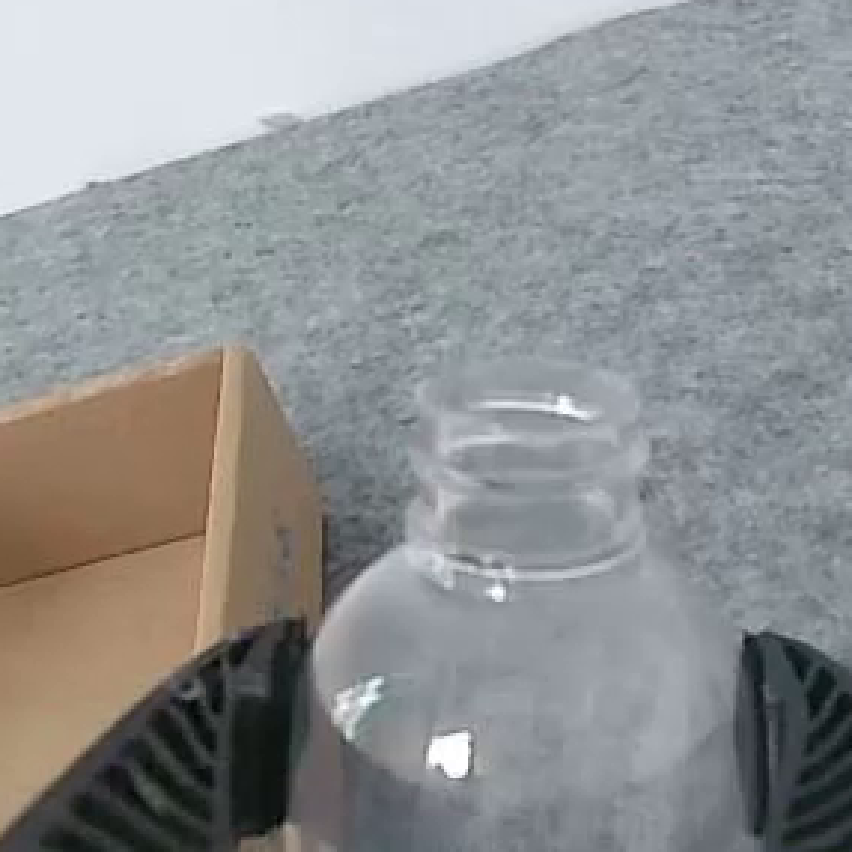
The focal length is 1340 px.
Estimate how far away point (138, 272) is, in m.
0.432
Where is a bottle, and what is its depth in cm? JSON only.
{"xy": [519, 805], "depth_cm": 11.3}
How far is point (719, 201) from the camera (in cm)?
38.7
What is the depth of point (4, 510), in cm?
31.8
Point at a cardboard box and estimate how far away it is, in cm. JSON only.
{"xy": [93, 534], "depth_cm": 32.6}
